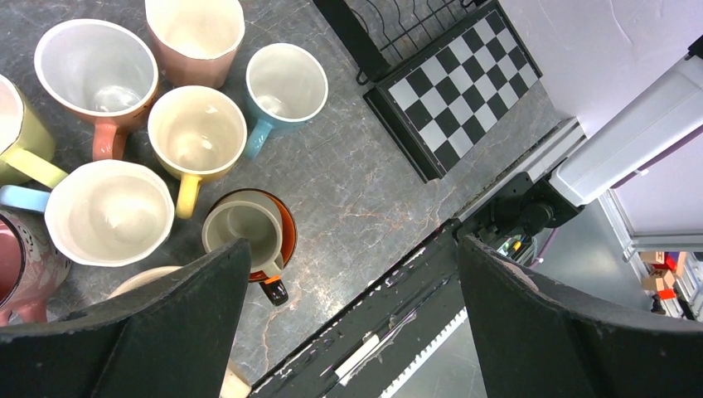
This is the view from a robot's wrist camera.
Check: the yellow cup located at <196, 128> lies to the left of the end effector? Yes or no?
yes
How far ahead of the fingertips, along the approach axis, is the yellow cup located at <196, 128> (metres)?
around 0.223 m
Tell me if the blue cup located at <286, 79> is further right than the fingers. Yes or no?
no
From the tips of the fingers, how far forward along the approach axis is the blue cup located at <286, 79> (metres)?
around 0.278 m
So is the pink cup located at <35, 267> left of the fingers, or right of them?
left
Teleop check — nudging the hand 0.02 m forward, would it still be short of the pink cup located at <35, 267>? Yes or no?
yes
